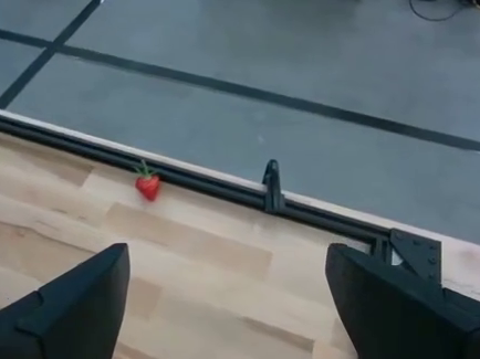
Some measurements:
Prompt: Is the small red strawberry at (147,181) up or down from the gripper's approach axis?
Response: down

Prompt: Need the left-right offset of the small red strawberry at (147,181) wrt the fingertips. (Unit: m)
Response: 0.088m left

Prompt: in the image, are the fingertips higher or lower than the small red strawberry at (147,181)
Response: lower

